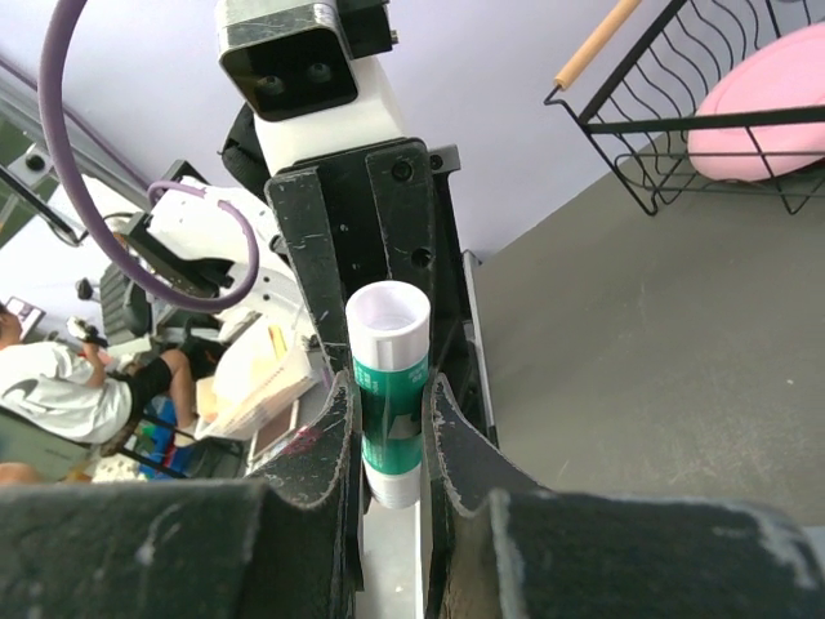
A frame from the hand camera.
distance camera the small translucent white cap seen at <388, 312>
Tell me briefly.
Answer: The small translucent white cap seen at <388, 312> lies at roughly 0.121m from the camera.
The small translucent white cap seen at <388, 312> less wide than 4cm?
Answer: Yes
